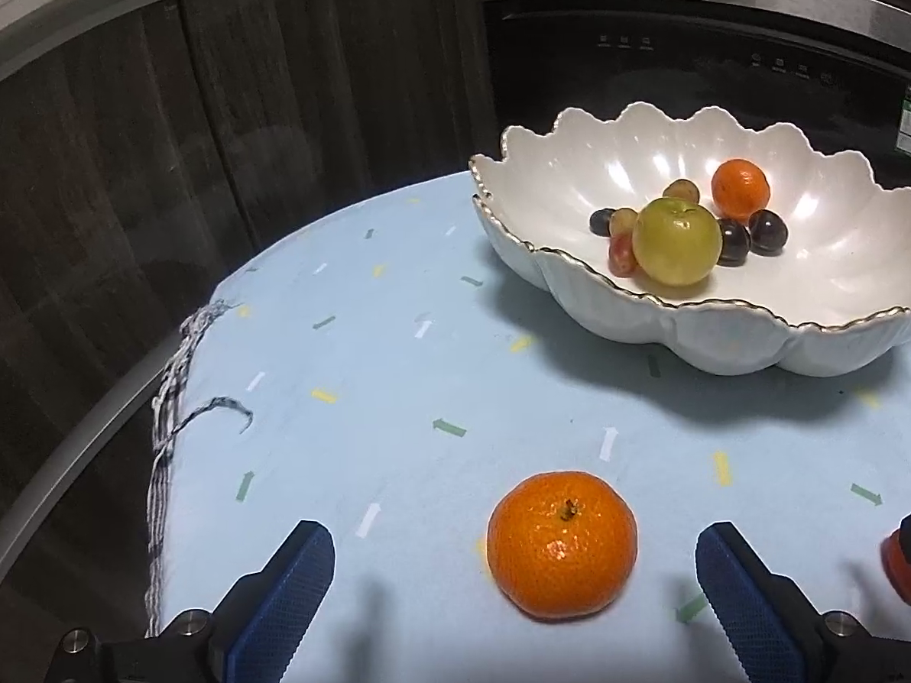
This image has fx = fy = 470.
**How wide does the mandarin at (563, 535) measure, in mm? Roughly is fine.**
44 millimeters

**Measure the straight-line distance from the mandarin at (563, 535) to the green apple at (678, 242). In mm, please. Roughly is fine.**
158 millimeters

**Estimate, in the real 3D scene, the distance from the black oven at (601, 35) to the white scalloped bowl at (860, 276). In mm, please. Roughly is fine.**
441 millimeters

